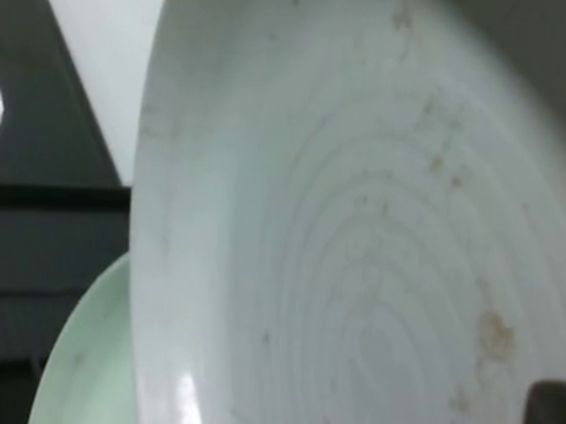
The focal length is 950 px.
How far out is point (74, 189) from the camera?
0.451m

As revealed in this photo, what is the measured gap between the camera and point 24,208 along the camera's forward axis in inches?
17.42

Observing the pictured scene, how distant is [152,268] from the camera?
0.256 meters

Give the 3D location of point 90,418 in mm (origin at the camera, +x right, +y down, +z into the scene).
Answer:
(-60, 65, 299)

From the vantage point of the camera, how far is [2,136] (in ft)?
1.547

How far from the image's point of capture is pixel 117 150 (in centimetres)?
53.3

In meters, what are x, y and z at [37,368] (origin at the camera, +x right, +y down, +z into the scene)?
(-0.098, 0.062, 0.382)

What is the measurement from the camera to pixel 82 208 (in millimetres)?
458

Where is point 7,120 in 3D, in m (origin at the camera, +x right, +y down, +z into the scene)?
(-0.140, -0.046, 0.482)

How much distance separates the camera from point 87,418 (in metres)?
0.300

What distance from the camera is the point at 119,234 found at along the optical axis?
17.97 inches

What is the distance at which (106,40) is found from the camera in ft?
1.828

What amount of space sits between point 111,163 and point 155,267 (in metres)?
0.269
